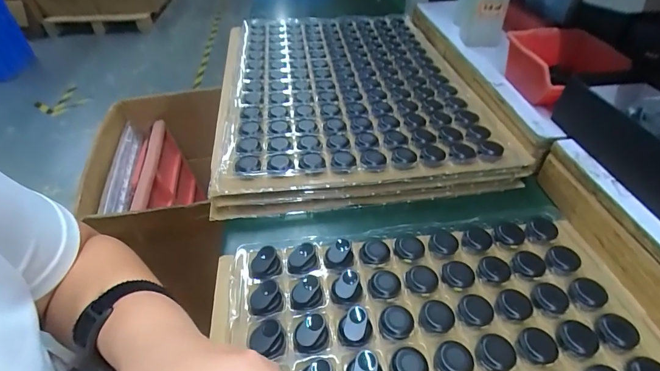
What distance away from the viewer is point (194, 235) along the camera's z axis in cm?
66.0

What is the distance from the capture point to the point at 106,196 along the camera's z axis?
0.692 m

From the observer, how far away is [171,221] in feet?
2.114

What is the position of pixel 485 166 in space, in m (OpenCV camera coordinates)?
(0.182, -0.022, 0.419)

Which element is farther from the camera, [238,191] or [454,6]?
[454,6]

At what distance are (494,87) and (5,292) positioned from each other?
54.8cm

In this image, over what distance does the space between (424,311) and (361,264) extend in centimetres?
7.3

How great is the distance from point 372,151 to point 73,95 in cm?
230.0

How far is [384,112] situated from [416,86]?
9.0 centimetres

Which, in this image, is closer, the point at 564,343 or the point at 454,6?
the point at 564,343

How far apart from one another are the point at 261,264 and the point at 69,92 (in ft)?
7.798

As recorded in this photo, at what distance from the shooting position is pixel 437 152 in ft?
1.400

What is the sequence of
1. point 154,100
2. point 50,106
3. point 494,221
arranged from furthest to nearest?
point 50,106
point 154,100
point 494,221

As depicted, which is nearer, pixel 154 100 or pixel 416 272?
pixel 416 272

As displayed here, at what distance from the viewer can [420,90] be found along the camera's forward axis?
1.744ft

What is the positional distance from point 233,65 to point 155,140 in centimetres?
41.2

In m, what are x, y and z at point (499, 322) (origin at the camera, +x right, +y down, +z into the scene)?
(0.146, 0.118, 0.309)

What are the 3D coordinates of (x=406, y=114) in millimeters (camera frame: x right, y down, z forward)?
(107, -100, 502)

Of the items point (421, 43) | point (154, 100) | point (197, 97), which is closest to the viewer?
point (421, 43)

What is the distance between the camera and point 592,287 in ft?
1.083

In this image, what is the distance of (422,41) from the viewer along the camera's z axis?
638 mm

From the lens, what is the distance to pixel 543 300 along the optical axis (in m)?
0.324

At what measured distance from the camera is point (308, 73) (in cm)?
58.4
